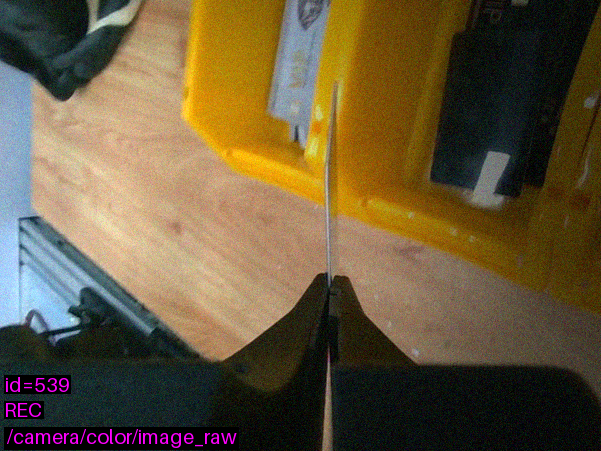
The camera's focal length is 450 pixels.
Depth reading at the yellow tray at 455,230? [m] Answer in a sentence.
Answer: The distance between the lens and the yellow tray at 455,230 is 0.226m.
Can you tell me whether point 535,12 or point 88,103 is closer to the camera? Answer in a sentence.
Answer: In this photo, of point 535,12 and point 88,103, the one closer to the camera is point 535,12.
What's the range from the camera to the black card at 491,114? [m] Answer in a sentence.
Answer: The black card at 491,114 is at a depth of 0.235m.
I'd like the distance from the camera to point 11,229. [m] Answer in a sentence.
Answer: Point 11,229 appears at a camera distance of 0.734m.
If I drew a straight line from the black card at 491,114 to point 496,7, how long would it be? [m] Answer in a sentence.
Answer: The black card at 491,114 and point 496,7 sit about 0.055m from each other.
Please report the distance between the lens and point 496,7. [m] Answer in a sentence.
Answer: The z-distance from the camera to point 496,7 is 0.227m.
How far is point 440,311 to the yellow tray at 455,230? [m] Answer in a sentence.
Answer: Taking depth into account, point 440,311 and the yellow tray at 455,230 are 0.081m apart.
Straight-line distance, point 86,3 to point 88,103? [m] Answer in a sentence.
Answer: Measured point to point, point 86,3 and point 88,103 are 0.126m apart.
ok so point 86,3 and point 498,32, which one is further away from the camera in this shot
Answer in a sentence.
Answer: From the camera's viewpoint, the farther of point 86,3 and point 498,32 is point 86,3.
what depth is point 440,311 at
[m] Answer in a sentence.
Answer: From the lens, point 440,311 is about 0.286m away.
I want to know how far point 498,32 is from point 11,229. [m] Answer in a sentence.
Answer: Between point 498,32 and point 11,229, the distance is 0.750m.
